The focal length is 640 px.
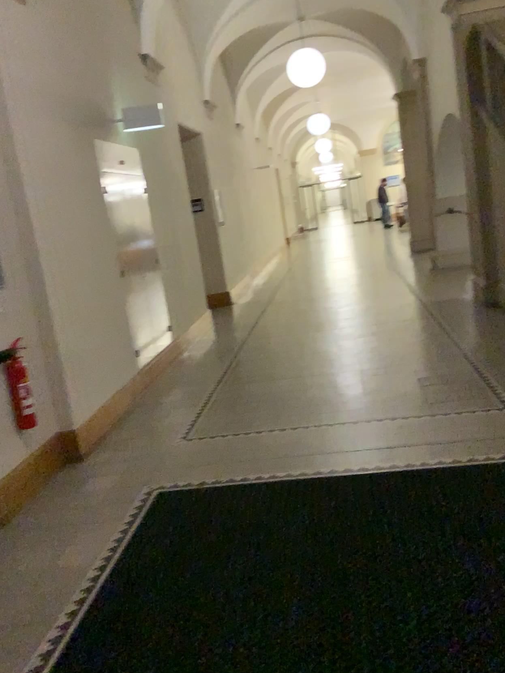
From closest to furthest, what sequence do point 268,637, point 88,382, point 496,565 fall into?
point 268,637, point 496,565, point 88,382

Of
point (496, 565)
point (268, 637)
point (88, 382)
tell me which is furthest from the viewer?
point (88, 382)

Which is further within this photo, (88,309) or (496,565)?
(88,309)

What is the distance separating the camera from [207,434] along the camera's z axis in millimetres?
4343

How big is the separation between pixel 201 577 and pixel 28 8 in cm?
378

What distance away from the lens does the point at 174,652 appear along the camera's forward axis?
88.3 inches

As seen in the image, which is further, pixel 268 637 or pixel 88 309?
pixel 88 309

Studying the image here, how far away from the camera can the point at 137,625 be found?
95.0 inches

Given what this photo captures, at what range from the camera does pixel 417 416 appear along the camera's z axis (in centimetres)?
409

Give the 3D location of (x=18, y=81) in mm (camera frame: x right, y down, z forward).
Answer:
(-1497, -1633, 4061)

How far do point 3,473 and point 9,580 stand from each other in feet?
2.93

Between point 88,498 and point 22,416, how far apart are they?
2.04 ft

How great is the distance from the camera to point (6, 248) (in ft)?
12.7

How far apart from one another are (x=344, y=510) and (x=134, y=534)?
39.3 inches

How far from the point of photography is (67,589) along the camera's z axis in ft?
8.90

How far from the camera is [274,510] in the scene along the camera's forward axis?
315 centimetres

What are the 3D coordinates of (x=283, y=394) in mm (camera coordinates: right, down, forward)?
(236, 443, 4936)

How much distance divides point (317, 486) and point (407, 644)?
4.15 feet

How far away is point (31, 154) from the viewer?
4144 mm

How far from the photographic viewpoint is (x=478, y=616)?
86.4 inches

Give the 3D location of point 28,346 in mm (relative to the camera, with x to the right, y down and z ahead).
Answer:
(-1401, 60, 4028)

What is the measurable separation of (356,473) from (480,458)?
643mm

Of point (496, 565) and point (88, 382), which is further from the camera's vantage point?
point (88, 382)
